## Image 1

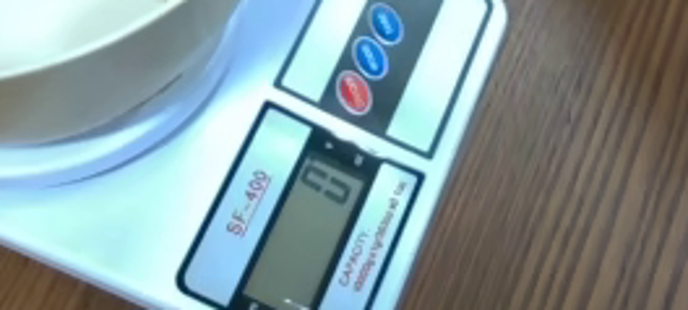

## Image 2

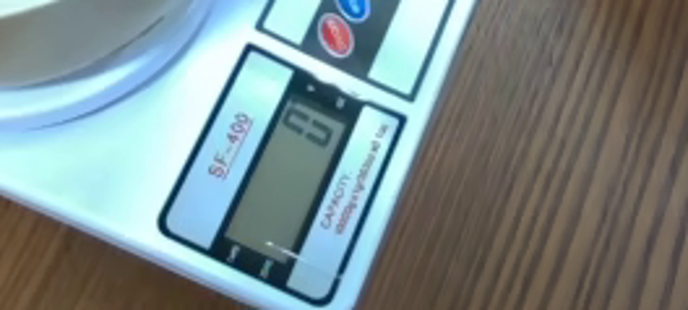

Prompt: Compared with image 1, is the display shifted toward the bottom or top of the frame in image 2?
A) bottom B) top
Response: B

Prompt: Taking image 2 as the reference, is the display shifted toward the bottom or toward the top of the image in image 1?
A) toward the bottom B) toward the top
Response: A

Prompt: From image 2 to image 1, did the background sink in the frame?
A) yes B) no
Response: A

